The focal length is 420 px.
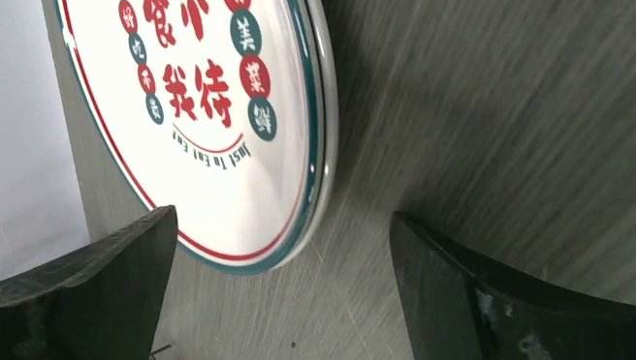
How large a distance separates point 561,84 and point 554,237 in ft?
0.138

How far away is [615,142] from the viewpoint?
0.101m

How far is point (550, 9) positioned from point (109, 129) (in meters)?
0.231

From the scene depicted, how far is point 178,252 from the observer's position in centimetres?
32.4

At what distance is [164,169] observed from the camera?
9.16 inches

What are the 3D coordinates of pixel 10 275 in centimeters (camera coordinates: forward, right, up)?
(51.6, -40.1, -12.5)

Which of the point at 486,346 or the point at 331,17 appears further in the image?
the point at 331,17

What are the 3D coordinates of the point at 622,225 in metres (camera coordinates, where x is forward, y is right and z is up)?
(0.107, 0.074, -0.011)

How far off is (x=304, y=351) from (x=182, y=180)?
120 mm

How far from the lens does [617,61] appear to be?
9.5 cm

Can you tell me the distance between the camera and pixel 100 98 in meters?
0.240

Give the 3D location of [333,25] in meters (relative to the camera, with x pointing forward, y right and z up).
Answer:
(0.142, 0.005, 0.052)

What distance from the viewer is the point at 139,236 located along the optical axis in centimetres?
10.9

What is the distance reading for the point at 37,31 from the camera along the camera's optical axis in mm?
357

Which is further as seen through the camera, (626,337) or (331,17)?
(331,17)

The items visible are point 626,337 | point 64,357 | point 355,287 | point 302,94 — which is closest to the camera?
point 626,337

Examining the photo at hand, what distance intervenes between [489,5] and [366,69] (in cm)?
4.3

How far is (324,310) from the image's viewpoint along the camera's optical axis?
0.212 meters

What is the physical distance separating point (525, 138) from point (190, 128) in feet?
0.494

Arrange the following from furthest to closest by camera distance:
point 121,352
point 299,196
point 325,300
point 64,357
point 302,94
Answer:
1. point 325,300
2. point 299,196
3. point 302,94
4. point 121,352
5. point 64,357

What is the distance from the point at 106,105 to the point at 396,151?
0.183 metres

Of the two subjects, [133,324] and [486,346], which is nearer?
[486,346]

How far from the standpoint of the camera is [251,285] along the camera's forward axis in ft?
0.847
